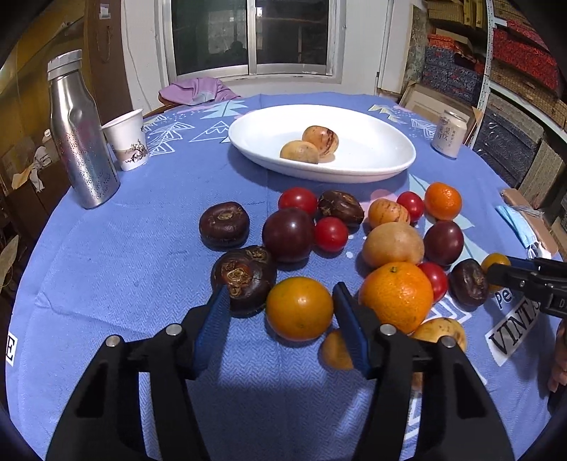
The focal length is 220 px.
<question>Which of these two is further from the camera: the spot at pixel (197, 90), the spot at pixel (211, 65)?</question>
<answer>spot at pixel (211, 65)</answer>
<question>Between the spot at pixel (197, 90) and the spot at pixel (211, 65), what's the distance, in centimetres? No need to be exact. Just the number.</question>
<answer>46</answer>
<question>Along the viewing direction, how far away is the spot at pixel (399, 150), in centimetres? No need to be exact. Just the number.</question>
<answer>26</answer>
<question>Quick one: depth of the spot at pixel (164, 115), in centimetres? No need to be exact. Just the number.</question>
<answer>46</answer>
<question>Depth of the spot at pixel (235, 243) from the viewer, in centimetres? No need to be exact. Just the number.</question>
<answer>17</answer>
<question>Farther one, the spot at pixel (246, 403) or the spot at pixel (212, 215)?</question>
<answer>spot at pixel (212, 215)</answer>
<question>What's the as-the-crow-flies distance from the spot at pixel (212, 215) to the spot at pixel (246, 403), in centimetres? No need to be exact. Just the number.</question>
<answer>14</answer>
